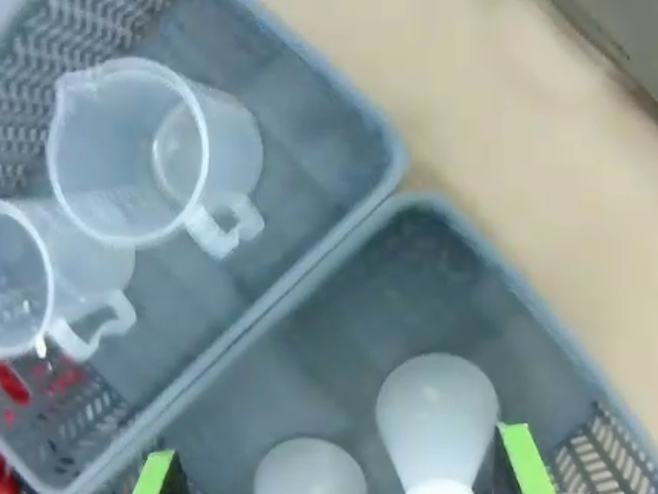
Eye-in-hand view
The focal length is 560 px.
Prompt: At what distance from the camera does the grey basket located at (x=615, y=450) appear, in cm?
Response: about 30.5 centimeters

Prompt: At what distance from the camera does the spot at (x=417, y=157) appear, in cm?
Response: about 36.4 centimeters

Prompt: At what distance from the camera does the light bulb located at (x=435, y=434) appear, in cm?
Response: about 28.9 centimeters

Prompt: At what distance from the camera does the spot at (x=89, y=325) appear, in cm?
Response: about 34.2 centimeters

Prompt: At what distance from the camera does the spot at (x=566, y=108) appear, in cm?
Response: about 34.3 centimeters

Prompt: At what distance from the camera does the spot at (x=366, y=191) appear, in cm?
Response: about 36.3 centimeters

